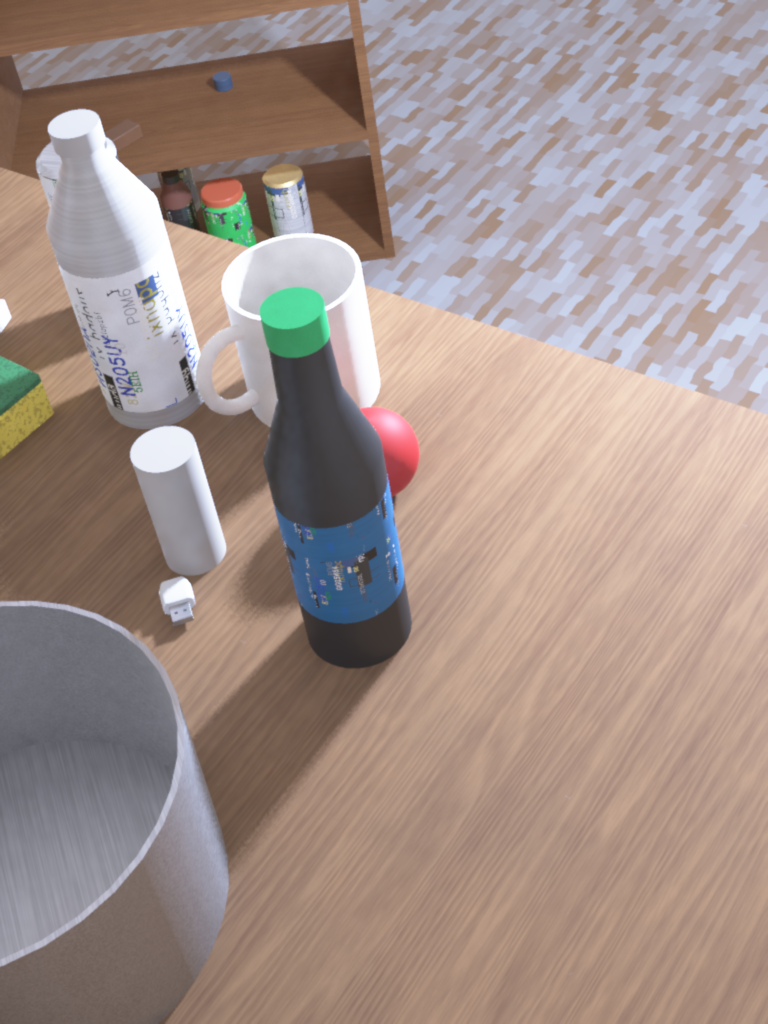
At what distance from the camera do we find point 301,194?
2.42m

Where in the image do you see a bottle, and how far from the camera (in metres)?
(331,493), 0.720 metres

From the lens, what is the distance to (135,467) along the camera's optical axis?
82.8 cm

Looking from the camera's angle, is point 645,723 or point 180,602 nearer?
point 645,723

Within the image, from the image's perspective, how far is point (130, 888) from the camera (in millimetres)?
620

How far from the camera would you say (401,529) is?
0.89m

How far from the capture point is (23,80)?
300.5 cm

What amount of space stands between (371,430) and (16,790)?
0.27m

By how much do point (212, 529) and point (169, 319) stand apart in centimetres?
14.8

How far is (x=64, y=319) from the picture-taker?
107.1 centimetres

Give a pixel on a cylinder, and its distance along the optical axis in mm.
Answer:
(178, 499), 837 mm

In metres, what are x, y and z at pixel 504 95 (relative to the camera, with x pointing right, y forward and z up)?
(0.223, 2.747, 0.772)

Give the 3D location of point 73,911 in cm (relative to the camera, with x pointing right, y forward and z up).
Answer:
(-15.3, 73.3, -19.7)

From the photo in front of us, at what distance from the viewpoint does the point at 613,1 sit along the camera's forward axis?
2934 millimetres

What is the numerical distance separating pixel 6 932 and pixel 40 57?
8.697ft

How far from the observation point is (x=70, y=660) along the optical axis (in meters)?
0.75

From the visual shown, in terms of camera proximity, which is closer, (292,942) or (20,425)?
(292,942)

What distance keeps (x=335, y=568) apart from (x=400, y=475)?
5.19 inches

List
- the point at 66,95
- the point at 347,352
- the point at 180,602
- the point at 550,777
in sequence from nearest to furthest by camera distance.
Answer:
the point at 550,777 → the point at 180,602 → the point at 347,352 → the point at 66,95
